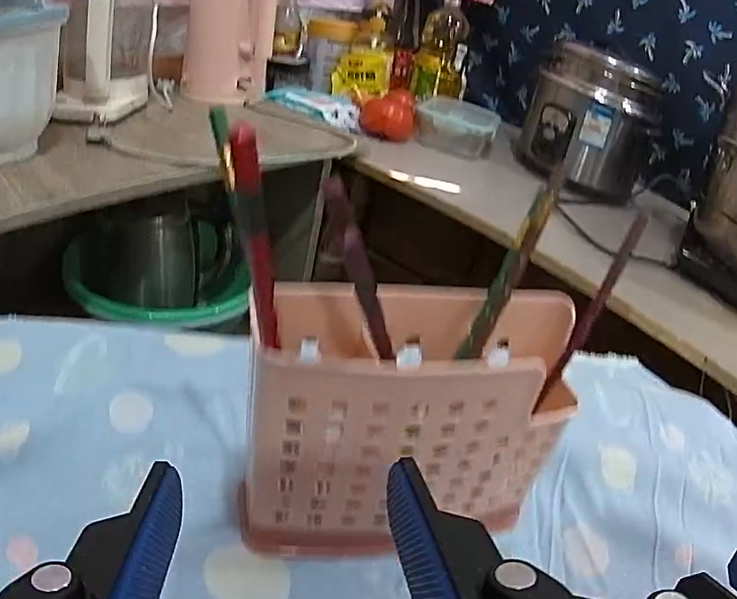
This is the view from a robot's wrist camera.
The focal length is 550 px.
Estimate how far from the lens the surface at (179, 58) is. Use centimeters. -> Roughly 91.0 centimeters.
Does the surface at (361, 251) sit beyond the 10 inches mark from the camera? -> No.
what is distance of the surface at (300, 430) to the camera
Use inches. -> Around 9.8 inches.
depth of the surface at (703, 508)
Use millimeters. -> It's roughly 368 millimeters from the lens.
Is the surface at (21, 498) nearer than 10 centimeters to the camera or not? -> No.
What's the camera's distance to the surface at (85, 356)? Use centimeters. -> Roughly 37.2 centimeters.
